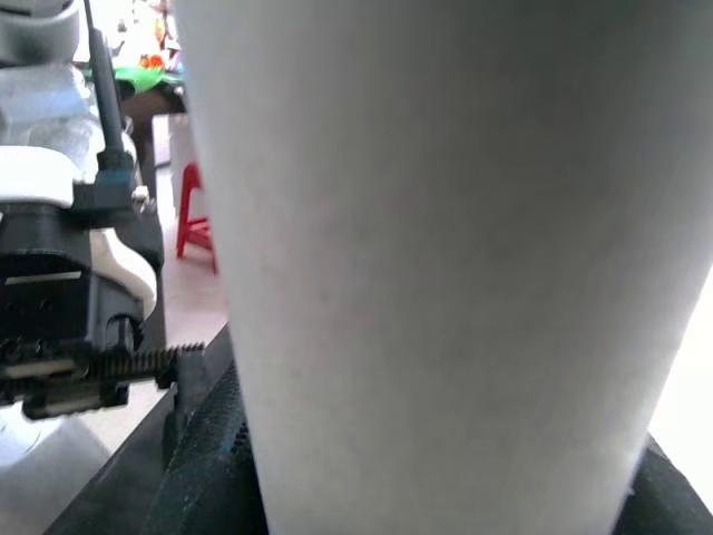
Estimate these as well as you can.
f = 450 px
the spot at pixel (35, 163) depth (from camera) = 12.2 cm
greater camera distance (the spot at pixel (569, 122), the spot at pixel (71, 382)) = the spot at pixel (71, 382)
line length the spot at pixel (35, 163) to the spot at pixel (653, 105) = 14.1 cm
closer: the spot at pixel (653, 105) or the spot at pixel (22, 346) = the spot at pixel (653, 105)
